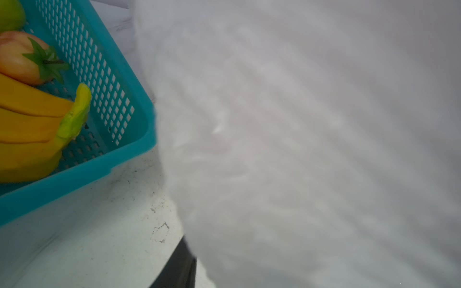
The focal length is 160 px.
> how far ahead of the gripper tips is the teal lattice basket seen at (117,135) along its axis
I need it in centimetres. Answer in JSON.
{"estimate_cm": 13.7}
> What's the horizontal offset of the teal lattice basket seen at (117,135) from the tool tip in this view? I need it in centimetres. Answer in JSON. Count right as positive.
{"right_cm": -14.2}
